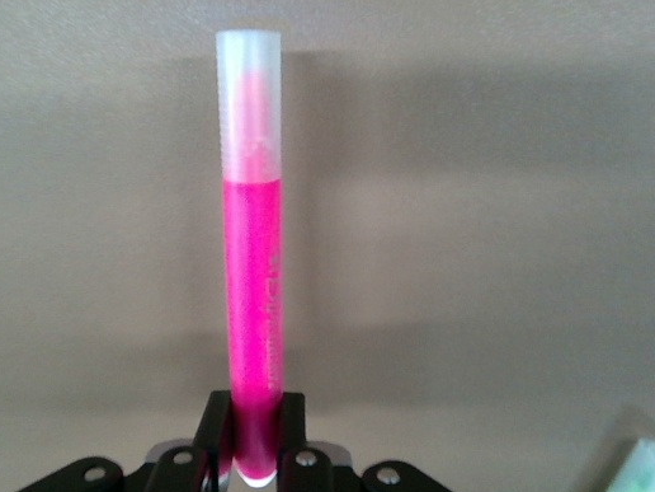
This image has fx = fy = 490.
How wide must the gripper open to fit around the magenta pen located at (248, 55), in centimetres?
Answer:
1.4
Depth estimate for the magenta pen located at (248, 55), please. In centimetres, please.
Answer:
11.0
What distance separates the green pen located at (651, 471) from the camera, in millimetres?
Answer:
188
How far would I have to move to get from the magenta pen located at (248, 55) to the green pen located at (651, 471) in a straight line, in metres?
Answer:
0.212
